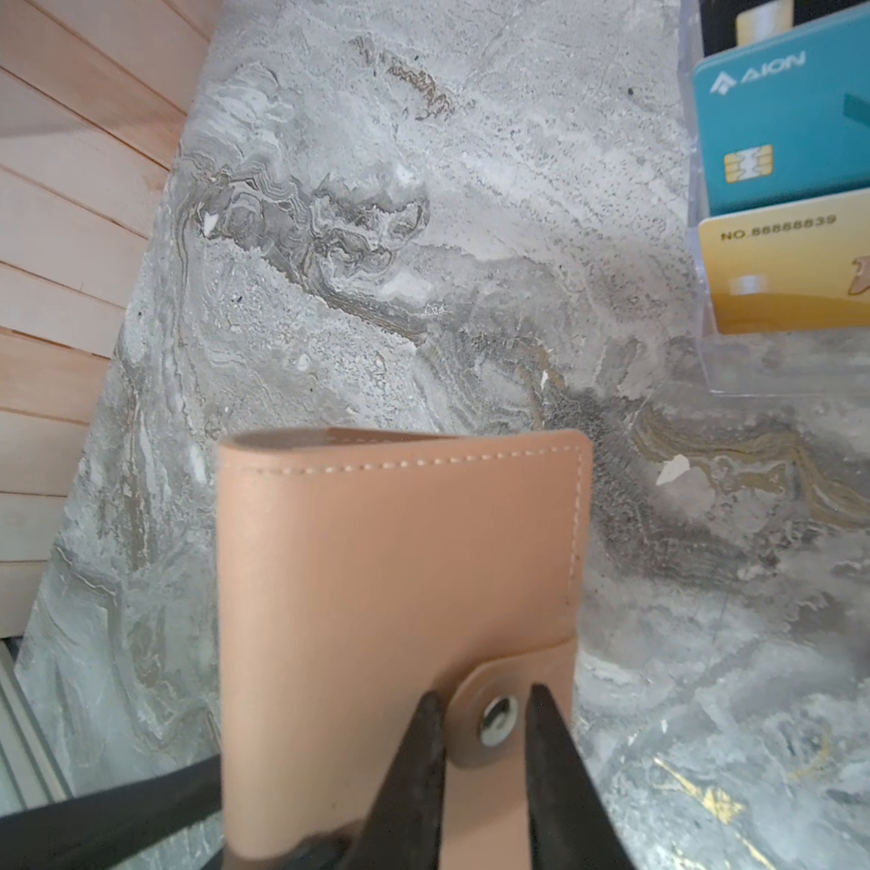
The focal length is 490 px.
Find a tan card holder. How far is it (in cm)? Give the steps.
Position in the image: (402, 547)
Endpoints: (220, 656), (574, 656)
Span in the image = 574 − 220 = 354 px
Actual span ≈ 6.3 cm
Distance from the camera = focal length × actual span / span in the image = 490 × 6.3 / 354 = 8.7 cm
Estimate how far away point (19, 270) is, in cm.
43.0
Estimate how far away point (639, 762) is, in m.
0.16
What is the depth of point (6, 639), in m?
0.49
